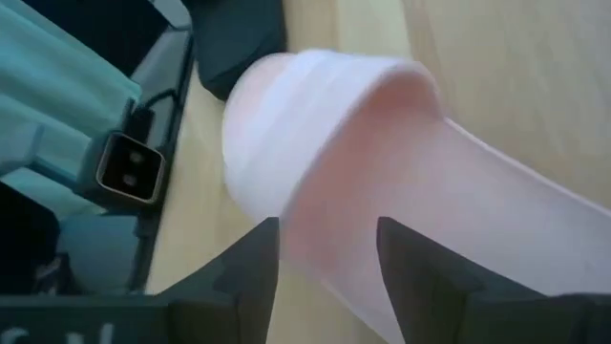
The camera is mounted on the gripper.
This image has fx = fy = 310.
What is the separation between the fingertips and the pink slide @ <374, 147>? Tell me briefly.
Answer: About 6.3 centimetres from the pink slide @ <374, 147>.
